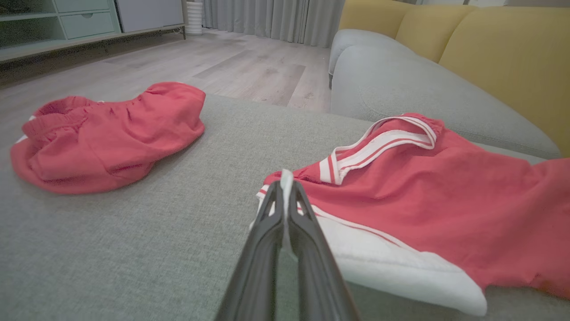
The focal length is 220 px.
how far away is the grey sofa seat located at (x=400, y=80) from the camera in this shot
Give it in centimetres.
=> 67.8 cm from the camera.
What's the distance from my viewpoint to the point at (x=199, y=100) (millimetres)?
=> 271 mm or so.
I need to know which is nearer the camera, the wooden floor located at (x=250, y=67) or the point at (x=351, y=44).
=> The nearer one is the point at (x=351, y=44).
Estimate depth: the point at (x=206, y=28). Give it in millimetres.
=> Estimated at 3317 mm.
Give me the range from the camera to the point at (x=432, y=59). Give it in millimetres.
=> It's 1409 mm away.
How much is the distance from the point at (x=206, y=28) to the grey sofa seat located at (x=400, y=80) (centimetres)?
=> I'd say 362.4 cm.
